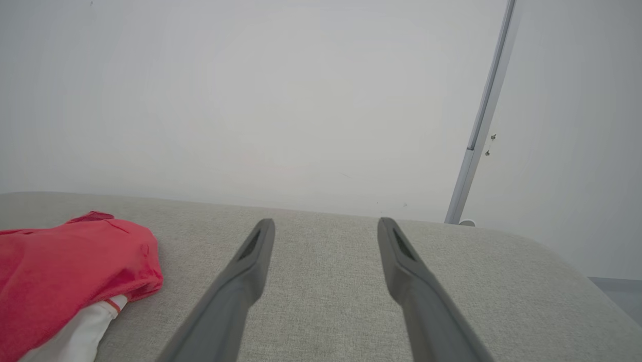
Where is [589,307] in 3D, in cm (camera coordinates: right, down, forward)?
(30.8, 14.5, 28.0)

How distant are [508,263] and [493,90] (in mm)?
384

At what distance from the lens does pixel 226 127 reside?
21.86 inches

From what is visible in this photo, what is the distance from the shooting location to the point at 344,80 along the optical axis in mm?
516

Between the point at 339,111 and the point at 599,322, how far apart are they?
48.4cm

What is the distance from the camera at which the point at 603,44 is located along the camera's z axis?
512 millimetres

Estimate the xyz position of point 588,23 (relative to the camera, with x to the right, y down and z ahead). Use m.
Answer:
(0.554, -0.325, 0.498)

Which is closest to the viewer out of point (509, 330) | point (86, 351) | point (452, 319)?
point (452, 319)

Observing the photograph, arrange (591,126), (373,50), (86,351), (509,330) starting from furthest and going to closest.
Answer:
(591,126), (373,50), (509,330), (86,351)

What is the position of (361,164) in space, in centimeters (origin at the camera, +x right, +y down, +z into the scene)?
(9.1, -3.7, 58.2)

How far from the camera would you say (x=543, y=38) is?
51.3 cm

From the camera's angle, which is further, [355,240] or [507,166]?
[507,166]

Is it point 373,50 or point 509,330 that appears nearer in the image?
point 509,330

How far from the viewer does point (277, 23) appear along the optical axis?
47.8 cm

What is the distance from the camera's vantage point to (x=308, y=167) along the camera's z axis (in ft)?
1.926

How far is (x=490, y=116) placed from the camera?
57.6 centimetres

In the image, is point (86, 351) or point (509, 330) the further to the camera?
point (509, 330)

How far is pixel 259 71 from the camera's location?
510mm

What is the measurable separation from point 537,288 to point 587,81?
534 millimetres

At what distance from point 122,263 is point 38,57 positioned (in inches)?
23.95

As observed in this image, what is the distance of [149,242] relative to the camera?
10.41 inches

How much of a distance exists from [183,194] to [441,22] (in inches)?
26.25

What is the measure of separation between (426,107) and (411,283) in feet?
1.750
